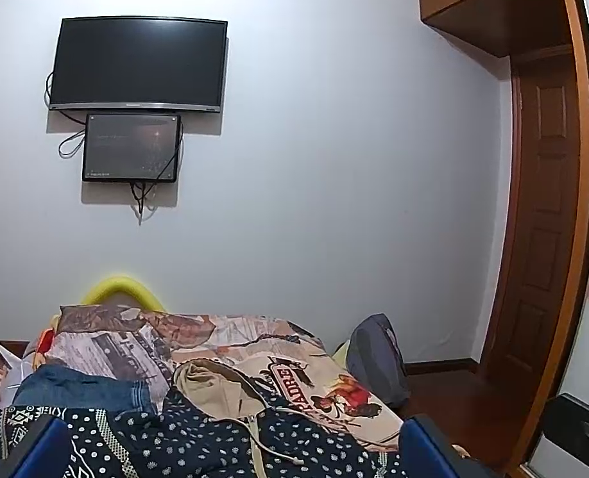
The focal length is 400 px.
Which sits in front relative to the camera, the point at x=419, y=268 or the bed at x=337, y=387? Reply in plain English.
The bed at x=337, y=387 is nearer the lens.
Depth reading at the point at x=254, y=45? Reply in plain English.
5.4 feet from the camera.
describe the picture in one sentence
A bedroom with clothes and a patterned cover spread on a bed, two dark screens mounted on a pale wall, and a brown wooden door on the right.
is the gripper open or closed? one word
open
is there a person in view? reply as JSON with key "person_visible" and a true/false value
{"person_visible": false}
